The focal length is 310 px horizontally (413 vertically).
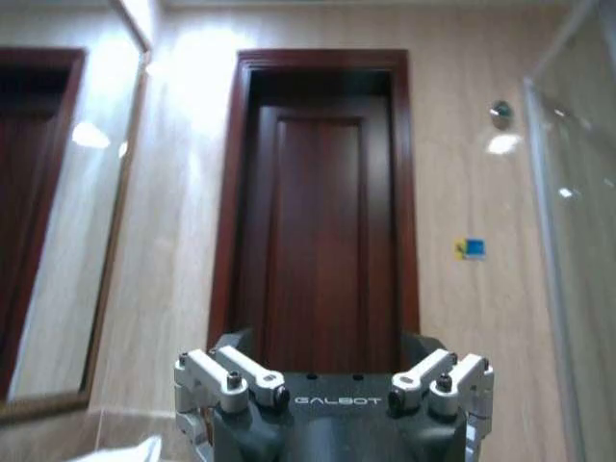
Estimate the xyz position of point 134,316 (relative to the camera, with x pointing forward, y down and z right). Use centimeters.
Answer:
(123.7, 23.7, -69.9)

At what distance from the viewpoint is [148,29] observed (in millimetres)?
1478

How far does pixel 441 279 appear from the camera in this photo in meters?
1.222

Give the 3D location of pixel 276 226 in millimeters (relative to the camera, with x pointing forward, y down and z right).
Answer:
(1411, -32, -155)

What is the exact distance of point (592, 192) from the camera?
3.405ft

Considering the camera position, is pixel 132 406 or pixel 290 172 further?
pixel 290 172

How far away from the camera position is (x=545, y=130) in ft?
4.155

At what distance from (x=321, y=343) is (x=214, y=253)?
520 mm

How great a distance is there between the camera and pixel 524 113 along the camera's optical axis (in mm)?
1349

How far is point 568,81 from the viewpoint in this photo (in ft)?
3.761

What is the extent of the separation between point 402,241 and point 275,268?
0.541m

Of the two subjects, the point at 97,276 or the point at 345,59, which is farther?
the point at 345,59

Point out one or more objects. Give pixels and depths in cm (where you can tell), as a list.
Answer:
- framed mirror (58, 211)
- glass shower panel (582, 240)
- small blue sticker (471, 250): 124.1 cm
- beige tiled wall (183, 221): 131.8 cm
- white scrap (135, 450)
- dark reddish-brown door (322, 221): 140.4 cm

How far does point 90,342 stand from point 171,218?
446 millimetres

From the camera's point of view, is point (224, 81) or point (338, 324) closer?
point (338, 324)

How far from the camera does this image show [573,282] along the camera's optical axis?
1108 millimetres

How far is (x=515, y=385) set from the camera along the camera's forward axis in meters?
1.122

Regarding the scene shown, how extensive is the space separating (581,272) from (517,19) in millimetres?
938
